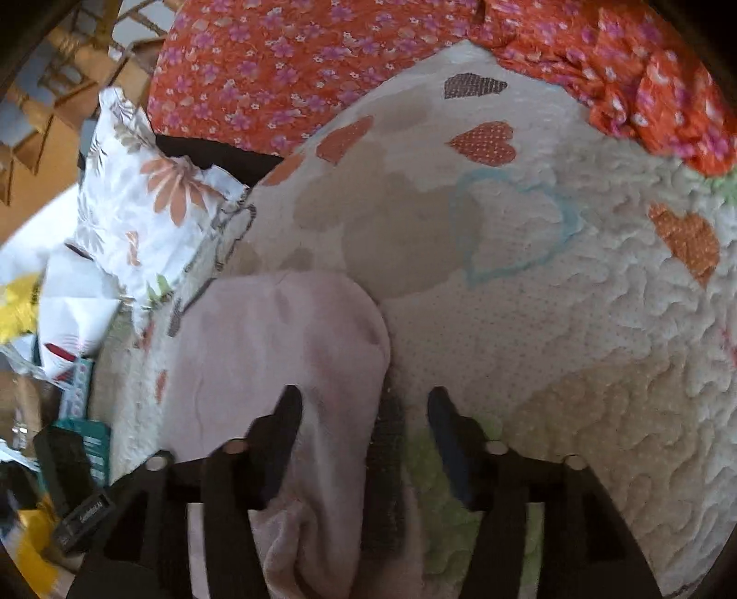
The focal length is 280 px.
- Pixel 558,396 — depth?
- 104 mm
- Please compute the straight-line distance between pixel 171,264 and pixel 558,396.
- 567 mm
- Pixel 531,196 or pixel 301,220: which one is farther away from the camera?
- pixel 301,220
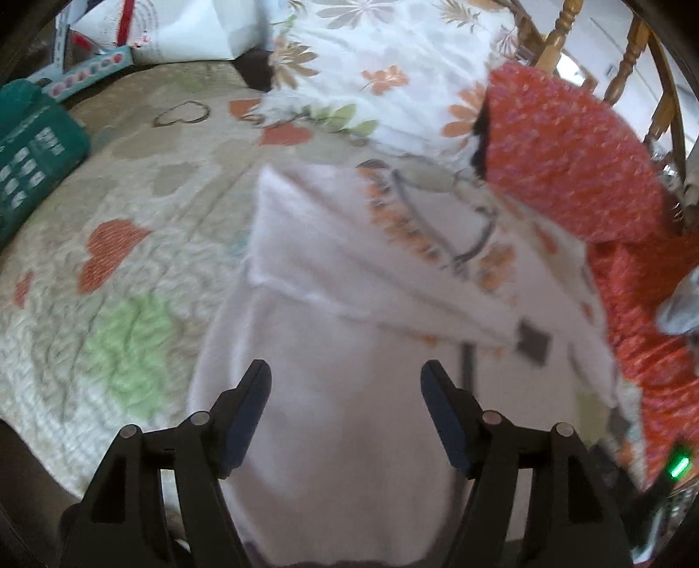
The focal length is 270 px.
- Pixel 230,489 — depth?
- 127 mm
- Please compute the straight-line distance between pixel 167,157 and pixel 282,277.
- 255 mm
- Pixel 495,361 or pixel 432,105: which one is farther away from the camera?
- pixel 432,105
